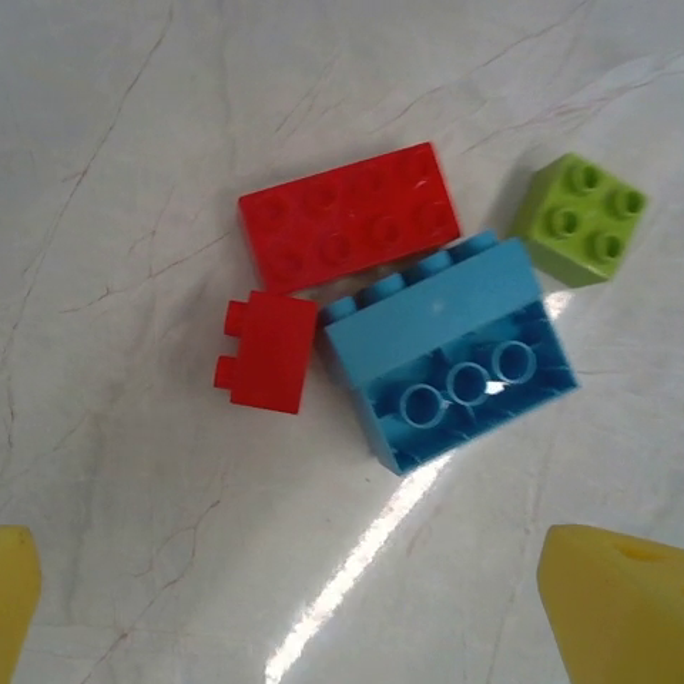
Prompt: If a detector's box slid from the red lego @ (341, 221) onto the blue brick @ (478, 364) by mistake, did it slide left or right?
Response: right

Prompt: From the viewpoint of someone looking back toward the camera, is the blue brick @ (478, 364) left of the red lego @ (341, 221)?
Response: yes

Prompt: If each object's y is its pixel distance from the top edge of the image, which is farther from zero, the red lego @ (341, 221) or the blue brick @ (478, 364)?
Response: the blue brick

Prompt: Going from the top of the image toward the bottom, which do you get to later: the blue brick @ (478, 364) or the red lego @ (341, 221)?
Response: the blue brick

